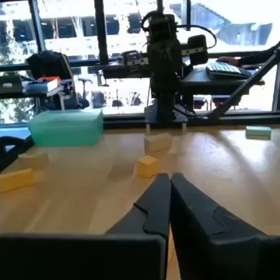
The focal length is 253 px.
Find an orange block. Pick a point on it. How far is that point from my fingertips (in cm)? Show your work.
Where the fingertips would meet: pixel (168, 186), depth: about 11.0 cm
Orange block: pixel (147, 165), depth: about 48.0 cm
Ahead = object depth - fingertip depth = 48.0 - 11.0 = 37.0 cm
Right of the fingertips: about -0.6 cm
Down from the fingertips: about 2.4 cm
Distance = sqrt(ahead^2 + right^2 + down^2) = sqrt(37.0^2 + (-0.6)^2 + 2.4^2) = 37.1 cm
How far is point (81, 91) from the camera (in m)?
3.132
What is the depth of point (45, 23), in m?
2.977
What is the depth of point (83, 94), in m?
3.142
